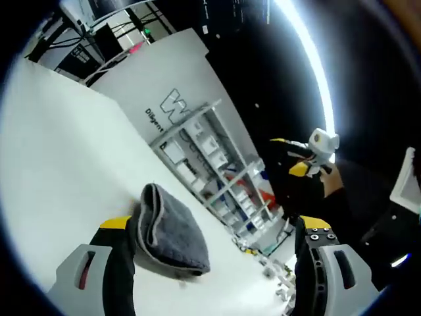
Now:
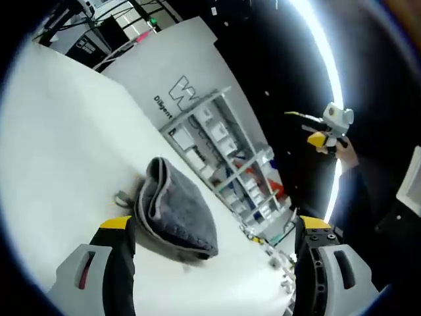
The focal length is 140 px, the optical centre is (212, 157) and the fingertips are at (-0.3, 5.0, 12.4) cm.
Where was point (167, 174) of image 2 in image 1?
[161, 203]
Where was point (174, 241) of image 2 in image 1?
[171, 262]
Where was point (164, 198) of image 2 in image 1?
[159, 226]
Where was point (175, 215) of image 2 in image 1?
[170, 240]
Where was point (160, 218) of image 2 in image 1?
[157, 244]
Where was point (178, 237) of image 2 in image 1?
[174, 259]
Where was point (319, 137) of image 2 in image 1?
[301, 167]
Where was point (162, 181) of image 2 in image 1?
[157, 210]
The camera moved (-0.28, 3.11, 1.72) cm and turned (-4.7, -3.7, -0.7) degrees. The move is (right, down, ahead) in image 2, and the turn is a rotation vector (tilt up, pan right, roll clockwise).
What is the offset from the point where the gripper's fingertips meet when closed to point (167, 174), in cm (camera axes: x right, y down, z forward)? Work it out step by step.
In image 1: (161, 203)
Lens distortion: too large to triangulate
Depth by eye ≈ 21.5 cm
Right of the camera ≈ -7.3 cm
Down from the camera ≈ 2.7 cm
Offset = (right, down, depth) − fingertips = (-7.3, 2.7, 21.5) − (-0.3, 5.0, 12.4) = (-7.0, -2.3, 9.1) cm
Between the fingers? no
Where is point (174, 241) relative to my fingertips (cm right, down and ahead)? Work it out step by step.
In image 1: (171, 262)
Lens distortion: too large to triangulate
Depth by eye ≈ 15.6 cm
Right of the camera ≈ -5.0 cm
Down from the camera ≈ 11.0 cm
Offset = (right, down, depth) − fingertips = (-5.0, 11.0, 15.6) − (-0.3, 5.0, 12.4) = (-4.7, 6.0, 3.2) cm
Between the fingers? no
